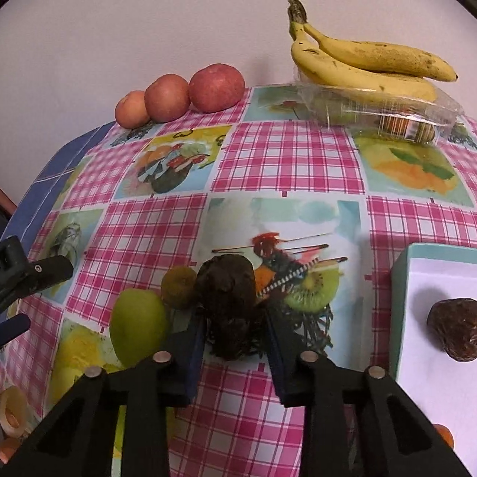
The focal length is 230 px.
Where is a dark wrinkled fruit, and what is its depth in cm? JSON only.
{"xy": [229, 297], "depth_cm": 10.3}
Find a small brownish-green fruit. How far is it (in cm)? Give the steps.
Pixel: (179, 286)
Edge pixels: (176, 309), (179, 265)
Apparent size = sqrt((179 - 176)^2 + (309 - 265)^2) = 44 px
Real size ≈ 2.5 cm
Distance = focal length * real size / apparent size = 230 * 2.5 / 44 = 13.1 cm
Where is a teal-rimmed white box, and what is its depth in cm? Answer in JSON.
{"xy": [400, 297], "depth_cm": 8.6}
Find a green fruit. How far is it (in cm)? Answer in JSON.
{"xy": [138, 325], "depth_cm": 10.6}
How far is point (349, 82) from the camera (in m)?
0.129
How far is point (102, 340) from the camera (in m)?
0.141
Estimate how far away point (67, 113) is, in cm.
36.3
